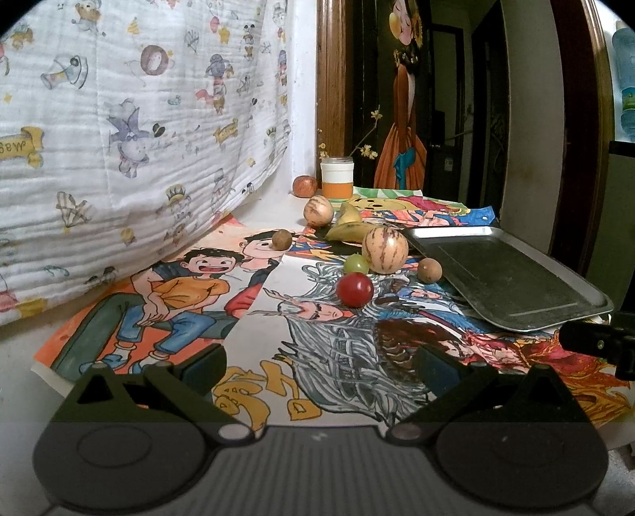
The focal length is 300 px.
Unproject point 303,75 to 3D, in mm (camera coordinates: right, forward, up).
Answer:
(-44, 684, 558)

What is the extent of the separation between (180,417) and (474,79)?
2921 millimetres

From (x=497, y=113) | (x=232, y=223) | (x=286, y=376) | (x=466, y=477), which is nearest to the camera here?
(x=466, y=477)

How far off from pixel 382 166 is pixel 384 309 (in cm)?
99.8

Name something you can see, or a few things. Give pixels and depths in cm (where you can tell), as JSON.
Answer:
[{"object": "patterned cloth", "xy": [131, 119], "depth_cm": 20.2}, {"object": "empty metal tray", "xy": [516, 286], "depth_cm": 29.7}, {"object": "red cherry tomato", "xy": [354, 289], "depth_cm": 24.8}, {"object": "apple", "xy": [304, 186], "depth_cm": 73.5}, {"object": "green grape", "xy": [356, 264]}, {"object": "striped melon", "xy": [384, 249], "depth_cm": 30.5}]

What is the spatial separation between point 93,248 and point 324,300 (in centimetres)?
21.4

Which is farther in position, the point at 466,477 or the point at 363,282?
the point at 363,282

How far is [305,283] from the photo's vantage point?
293 mm

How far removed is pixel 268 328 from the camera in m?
0.221

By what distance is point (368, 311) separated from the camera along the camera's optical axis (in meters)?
0.251

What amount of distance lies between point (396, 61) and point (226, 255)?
117.4 centimetres

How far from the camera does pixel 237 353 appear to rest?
18.9 centimetres

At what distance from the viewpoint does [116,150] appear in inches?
7.75

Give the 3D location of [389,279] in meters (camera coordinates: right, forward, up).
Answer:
(0.077, 0.315, -0.005)

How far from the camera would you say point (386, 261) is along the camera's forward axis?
309 millimetres

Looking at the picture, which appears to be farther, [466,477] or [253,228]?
[253,228]

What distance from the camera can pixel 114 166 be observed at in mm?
198

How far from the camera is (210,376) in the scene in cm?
11.0
